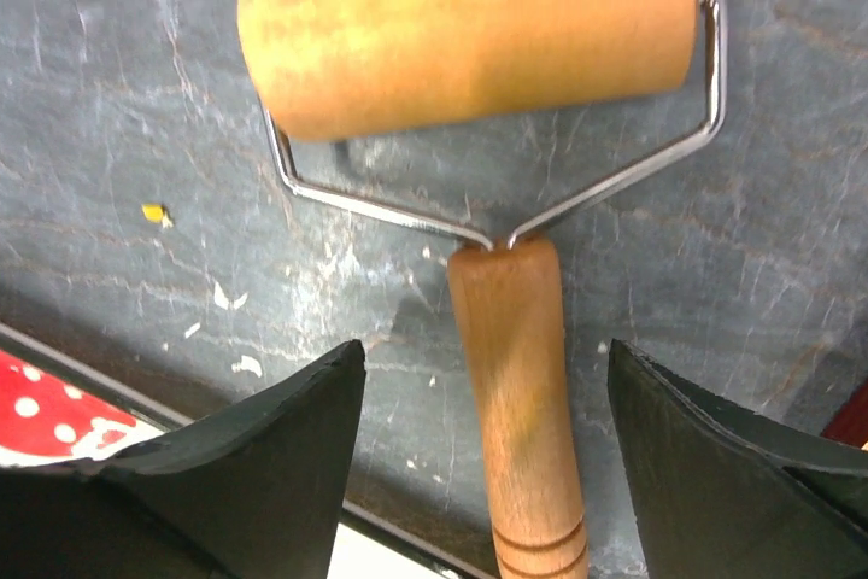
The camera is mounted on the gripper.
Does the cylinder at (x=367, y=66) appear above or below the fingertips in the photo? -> above
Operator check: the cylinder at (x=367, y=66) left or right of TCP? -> left
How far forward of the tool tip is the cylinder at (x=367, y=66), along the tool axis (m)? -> 0.03 m
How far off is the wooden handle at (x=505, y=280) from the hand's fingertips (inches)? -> 1 in
